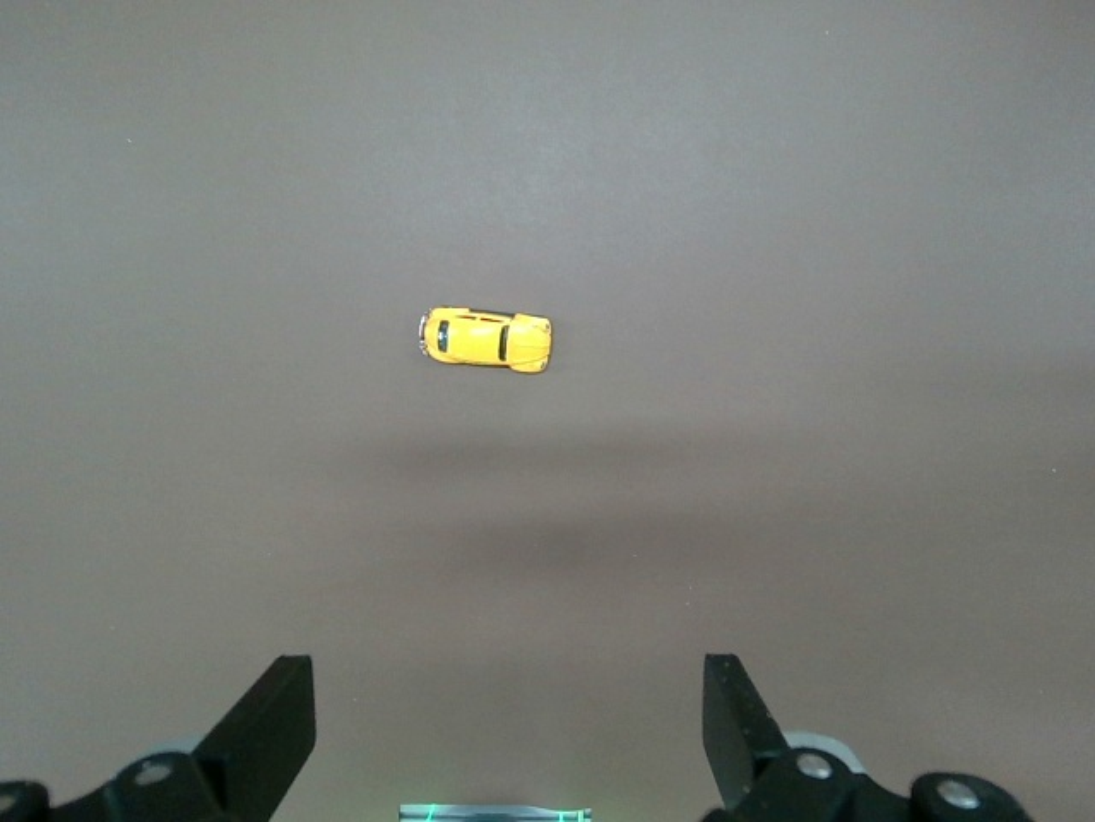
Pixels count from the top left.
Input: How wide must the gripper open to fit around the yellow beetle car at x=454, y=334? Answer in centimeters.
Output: 4.6
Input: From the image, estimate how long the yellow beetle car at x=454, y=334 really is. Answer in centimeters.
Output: 10.7
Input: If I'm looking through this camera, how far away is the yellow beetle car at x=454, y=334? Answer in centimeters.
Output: 53.5
